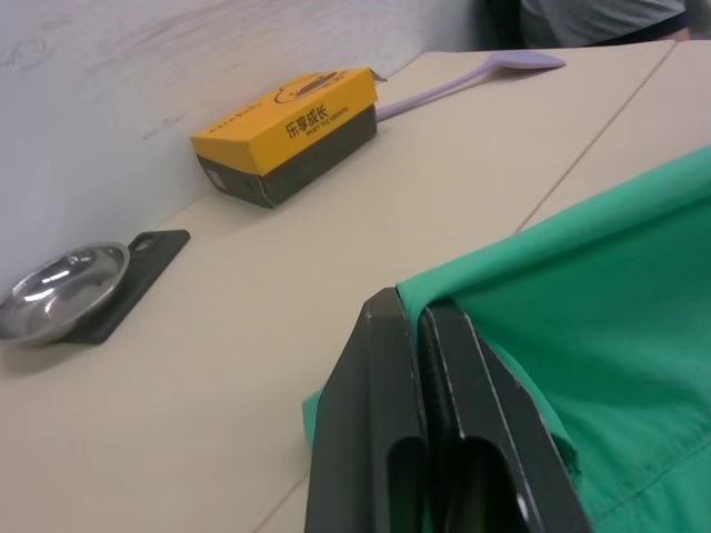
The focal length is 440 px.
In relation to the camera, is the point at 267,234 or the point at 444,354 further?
the point at 267,234

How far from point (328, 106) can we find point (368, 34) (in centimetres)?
29.3

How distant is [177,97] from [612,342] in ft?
1.871

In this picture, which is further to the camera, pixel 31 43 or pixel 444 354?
pixel 31 43

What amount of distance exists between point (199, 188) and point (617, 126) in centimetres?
50.4

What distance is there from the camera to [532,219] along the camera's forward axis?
362 millimetres

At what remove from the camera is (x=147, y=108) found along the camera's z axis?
523mm

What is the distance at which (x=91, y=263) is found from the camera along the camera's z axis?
0.472 meters

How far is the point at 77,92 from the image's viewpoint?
1.558 feet

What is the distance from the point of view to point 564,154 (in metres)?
0.427

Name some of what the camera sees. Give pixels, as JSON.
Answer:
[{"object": "green cloth", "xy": [579, 289]}]

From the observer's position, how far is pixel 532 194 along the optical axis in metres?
0.389

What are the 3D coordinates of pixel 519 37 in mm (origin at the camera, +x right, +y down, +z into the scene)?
(344, -478, 902)

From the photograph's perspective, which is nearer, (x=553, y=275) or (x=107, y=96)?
(x=553, y=275)

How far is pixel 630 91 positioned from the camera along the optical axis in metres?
0.501

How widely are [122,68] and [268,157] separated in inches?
8.12

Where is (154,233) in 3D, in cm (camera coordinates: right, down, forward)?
(-24.0, -3.8, 52.2)

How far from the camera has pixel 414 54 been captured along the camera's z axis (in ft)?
2.663
